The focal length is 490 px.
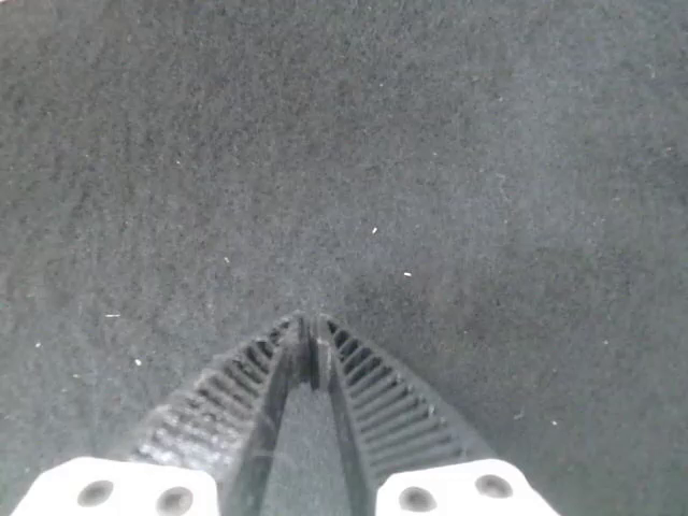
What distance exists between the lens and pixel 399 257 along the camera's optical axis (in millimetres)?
152

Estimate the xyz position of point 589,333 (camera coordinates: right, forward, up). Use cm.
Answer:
(7.7, 15.0, -2.5)

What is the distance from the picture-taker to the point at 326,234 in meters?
0.152

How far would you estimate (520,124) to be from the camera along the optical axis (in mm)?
155

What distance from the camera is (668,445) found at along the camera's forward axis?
0.481 ft

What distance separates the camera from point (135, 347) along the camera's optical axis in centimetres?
14.9

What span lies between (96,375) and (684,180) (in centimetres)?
19.1

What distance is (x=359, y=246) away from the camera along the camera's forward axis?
0.498 feet

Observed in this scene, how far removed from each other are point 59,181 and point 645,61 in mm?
190

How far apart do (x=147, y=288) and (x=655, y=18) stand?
0.182 m

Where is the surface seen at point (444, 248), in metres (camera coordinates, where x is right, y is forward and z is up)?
(0.033, 0.152, 0.001)

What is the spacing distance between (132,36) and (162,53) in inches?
0.45

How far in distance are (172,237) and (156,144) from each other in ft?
0.099

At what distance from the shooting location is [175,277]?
0.151 metres

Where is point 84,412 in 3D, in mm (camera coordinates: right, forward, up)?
(-76, 148, -49)

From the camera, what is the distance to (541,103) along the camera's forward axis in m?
0.155

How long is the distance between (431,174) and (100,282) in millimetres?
108

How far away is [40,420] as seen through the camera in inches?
5.85
